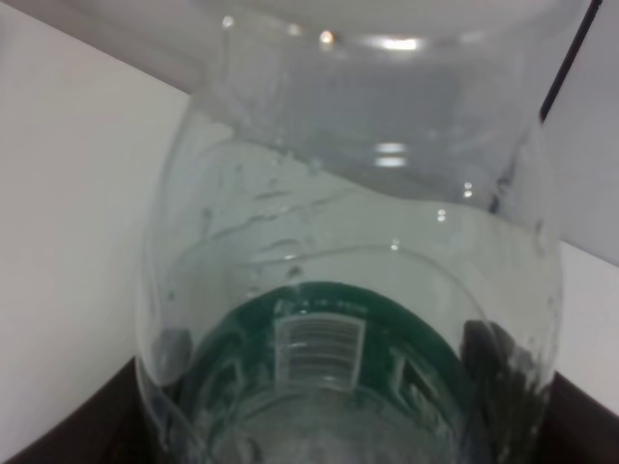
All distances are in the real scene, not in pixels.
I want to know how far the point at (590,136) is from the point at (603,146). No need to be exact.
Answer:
7 mm.
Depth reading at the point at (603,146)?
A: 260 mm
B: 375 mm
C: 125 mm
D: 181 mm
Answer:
A
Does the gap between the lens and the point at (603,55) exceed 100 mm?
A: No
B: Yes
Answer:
B
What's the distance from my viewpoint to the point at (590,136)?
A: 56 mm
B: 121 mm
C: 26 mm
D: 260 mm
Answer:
D
